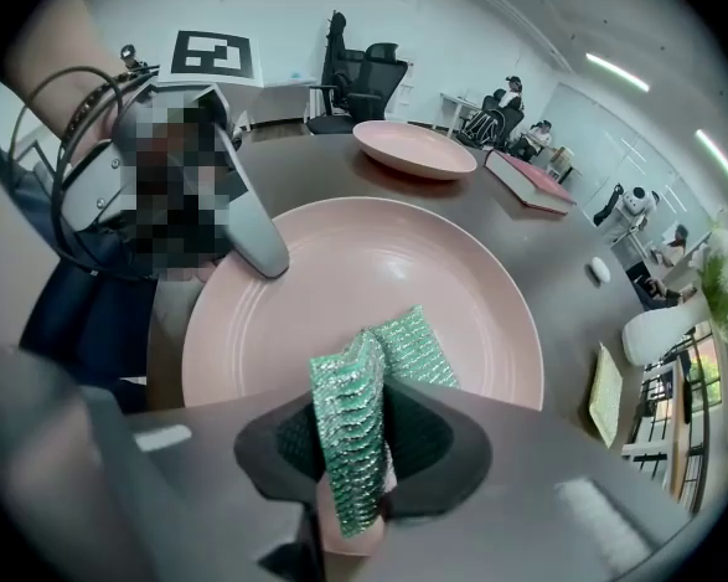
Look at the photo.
Is point [202, 328] nearer to the camera than point [510, 263], or the other way round?
point [202, 328]
How far off is point [406, 329] from whoever took this picture (centimetres)? Round it. Number only.
12
How far does the camera sit from point [519, 314] (centimetres)? Round it. Number only.
14
which is nearer, point [391, 335] or point [422, 118]
point [391, 335]
Give the depth of point [289, 231] relative to the camera. Give it in centimetres. Round it. Number only.
14
If I drew a straight line from point [510, 263] to point [202, 328], how long would it be (centimetres)? Round it. Number only.
33
Can you estimate how far point [391, 335] is from point [289, 231] (centimetres)? Round it. Number only.
11
